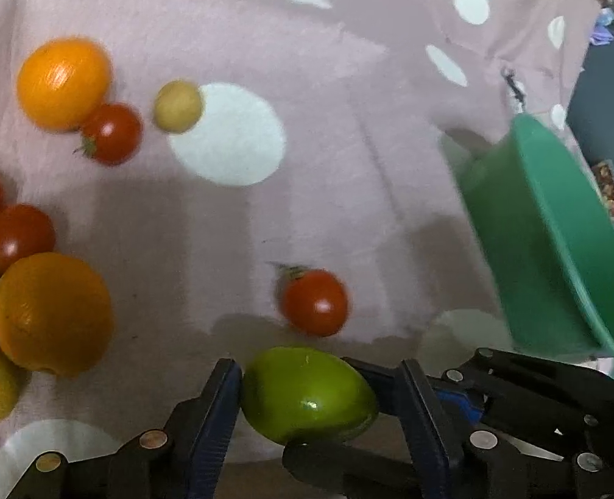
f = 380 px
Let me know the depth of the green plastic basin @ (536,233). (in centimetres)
18.0 centimetres
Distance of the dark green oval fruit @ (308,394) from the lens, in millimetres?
102 millimetres
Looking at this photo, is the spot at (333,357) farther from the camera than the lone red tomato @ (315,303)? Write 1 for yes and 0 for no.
0
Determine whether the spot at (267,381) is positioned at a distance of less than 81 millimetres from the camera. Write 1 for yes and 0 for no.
0
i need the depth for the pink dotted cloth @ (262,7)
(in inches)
8.5 inches
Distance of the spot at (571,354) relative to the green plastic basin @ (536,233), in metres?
0.090 metres
